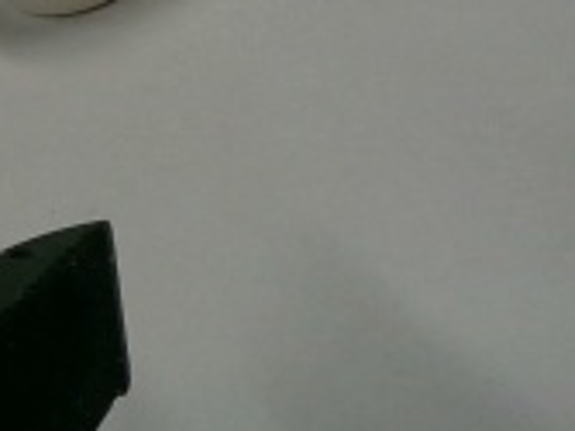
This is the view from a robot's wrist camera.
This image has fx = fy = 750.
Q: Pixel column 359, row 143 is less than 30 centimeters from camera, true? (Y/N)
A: Y
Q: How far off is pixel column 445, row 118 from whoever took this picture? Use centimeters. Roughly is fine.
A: It's 14 centimeters away.
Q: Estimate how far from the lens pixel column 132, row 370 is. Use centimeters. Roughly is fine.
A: 13 centimeters from the camera.
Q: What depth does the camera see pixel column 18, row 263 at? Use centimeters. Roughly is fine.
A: Its depth is about 8 centimeters.
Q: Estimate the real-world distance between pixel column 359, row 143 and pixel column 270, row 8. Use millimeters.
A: approx 49 millimeters
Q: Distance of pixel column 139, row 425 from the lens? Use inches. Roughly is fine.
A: Depth: 5 inches.
